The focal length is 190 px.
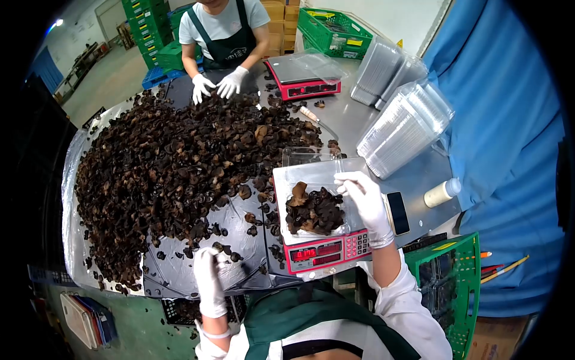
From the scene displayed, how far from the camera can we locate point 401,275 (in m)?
0.30

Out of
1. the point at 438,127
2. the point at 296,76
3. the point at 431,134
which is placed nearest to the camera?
the point at 431,134

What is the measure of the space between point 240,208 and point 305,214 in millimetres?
236

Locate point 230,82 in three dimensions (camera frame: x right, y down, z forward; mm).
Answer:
(-263, -466, 724)

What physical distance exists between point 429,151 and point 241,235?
3.367 feet

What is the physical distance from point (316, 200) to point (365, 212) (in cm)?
16.3

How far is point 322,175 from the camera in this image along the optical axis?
53.0 cm

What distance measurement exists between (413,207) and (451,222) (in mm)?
636

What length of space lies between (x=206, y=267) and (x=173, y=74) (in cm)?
273.7

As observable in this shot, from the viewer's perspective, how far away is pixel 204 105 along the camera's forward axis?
692 millimetres

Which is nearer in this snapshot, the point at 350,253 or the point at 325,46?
the point at 350,253

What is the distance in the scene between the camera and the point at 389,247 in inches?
12.70

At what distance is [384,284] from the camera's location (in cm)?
32.5

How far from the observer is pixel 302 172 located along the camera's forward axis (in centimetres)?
52.5

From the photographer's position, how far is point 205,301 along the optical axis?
0.995 feet

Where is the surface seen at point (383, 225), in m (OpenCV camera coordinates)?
(0.176, 0.076, 0.302)

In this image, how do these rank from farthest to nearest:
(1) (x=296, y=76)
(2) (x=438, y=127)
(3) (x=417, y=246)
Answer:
(1) (x=296, y=76) > (3) (x=417, y=246) > (2) (x=438, y=127)

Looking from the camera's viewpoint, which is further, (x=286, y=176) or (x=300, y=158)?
(x=300, y=158)

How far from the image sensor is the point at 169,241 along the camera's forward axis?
1.726ft

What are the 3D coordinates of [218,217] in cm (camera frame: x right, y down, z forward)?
(-22.9, 10.9, 57.4)

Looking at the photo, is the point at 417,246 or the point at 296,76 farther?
the point at 296,76

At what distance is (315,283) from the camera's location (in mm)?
525

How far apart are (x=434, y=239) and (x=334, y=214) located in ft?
1.91
